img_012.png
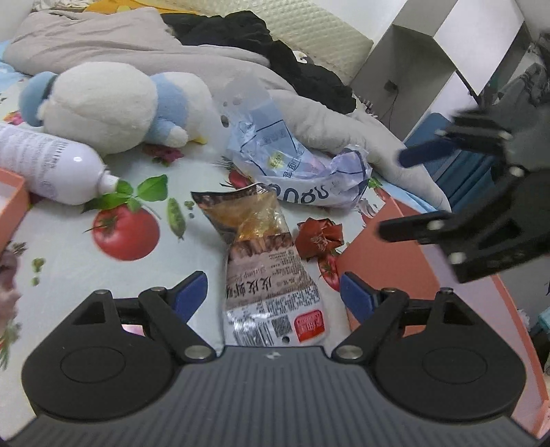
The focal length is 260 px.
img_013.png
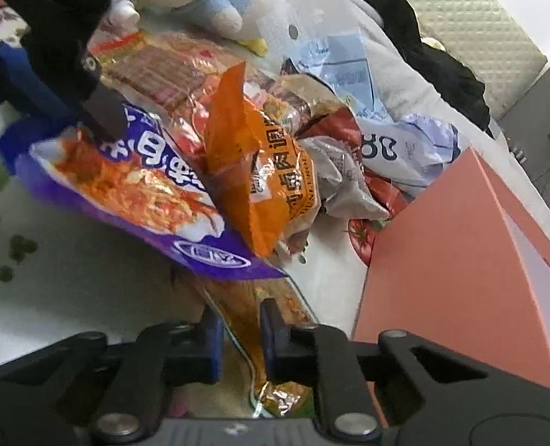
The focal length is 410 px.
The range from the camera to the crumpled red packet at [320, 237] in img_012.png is 0.291 m.
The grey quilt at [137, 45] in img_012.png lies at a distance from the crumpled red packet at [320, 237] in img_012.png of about 0.498 m.
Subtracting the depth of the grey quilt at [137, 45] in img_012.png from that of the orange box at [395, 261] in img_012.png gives -0.137 m.
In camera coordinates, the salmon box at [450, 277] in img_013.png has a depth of 0.200 m.
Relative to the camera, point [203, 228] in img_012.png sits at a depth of 0.269 m.
